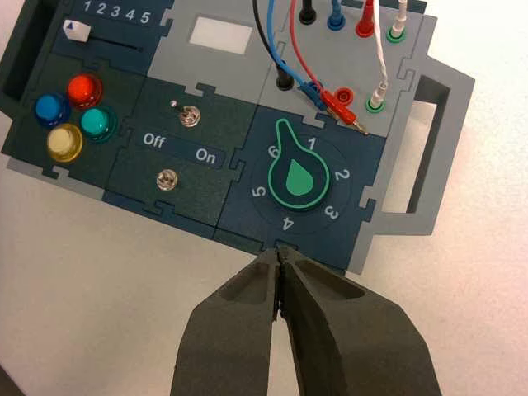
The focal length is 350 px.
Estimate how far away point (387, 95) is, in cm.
25.2
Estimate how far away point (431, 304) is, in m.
0.31
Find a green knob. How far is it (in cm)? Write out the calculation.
Position in the image: (297, 175)
Edges: (272, 161), (328, 170)
Apparent size = sqrt((328 - 272)**2 + (170 - 161)**2) = 57 px
Actual size ~ 3.8 cm
Distance from the camera = focal length * actual size / apparent size = 350 * 3.8 / 57 = 23.3 cm
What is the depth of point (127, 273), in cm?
36.0
